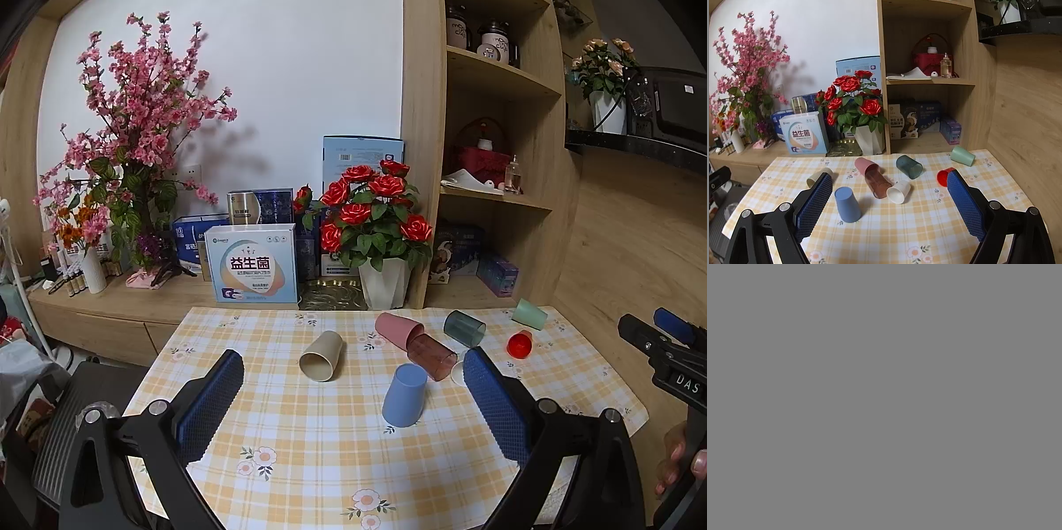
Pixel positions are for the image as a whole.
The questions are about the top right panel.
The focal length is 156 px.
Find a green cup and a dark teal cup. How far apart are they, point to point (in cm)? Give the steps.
Green cup: pixel (962, 155), depth ~ 62.3 cm
Dark teal cup: pixel (909, 166), depth ~ 57.7 cm
Gap across the image ~ 24.6 cm
Depth gap = 62.3 - 57.7 = 4.6 cm
Distance = sqrt(gap across the image**2 + depth gap**2) = sqrt(24.6**2 + 4.6**2) = 25.0 cm
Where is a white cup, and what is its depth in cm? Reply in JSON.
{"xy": [899, 191], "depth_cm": 47.7}
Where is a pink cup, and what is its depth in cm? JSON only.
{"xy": [866, 164], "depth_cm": 58.0}
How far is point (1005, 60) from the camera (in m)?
0.485
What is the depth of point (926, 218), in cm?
41.4
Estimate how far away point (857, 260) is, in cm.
29.4
